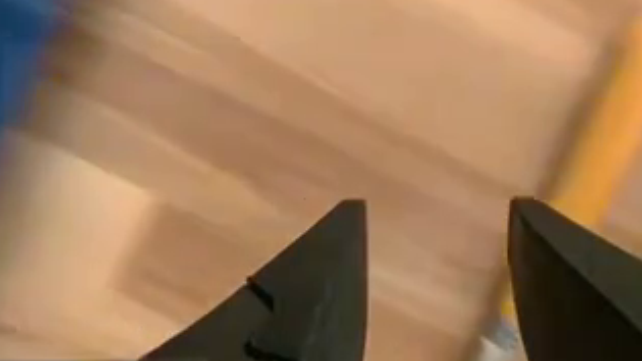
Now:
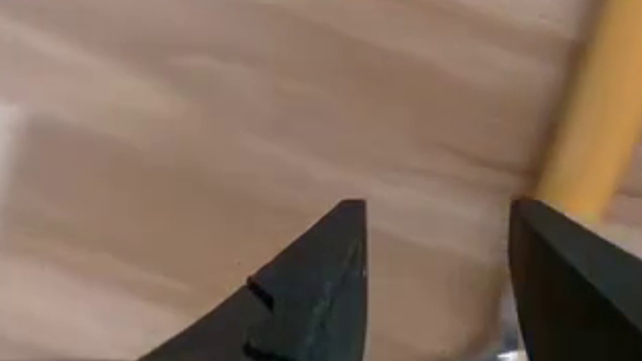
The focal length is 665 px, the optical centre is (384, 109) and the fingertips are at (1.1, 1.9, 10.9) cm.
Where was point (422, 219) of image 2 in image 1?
[414, 299]
